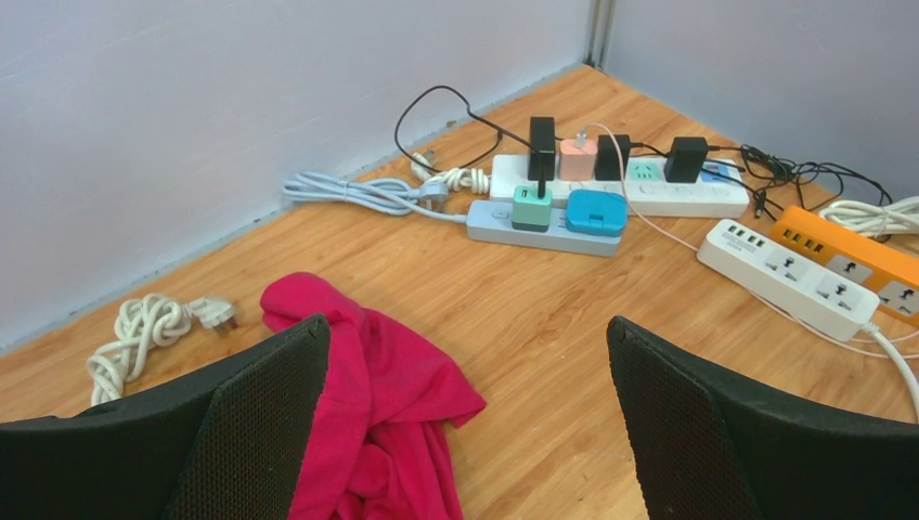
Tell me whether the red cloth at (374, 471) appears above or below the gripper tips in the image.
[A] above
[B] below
B

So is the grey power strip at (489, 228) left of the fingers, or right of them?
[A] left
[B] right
B

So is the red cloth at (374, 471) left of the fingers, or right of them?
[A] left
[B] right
A

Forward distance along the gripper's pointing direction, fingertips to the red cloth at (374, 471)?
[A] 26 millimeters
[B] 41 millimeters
A

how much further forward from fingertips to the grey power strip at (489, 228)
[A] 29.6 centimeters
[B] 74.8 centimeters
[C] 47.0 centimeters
A

